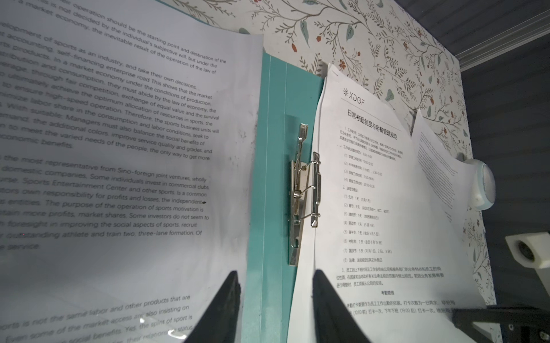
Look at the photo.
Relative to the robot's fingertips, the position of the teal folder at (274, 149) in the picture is higher.
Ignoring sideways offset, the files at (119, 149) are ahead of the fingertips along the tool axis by 64 millimeters.
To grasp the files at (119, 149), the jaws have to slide left.
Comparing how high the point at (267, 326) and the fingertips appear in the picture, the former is lower.
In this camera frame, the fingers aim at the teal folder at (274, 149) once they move up.
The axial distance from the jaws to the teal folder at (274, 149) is 124 millimeters.
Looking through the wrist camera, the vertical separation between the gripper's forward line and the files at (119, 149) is 41 millimeters up.
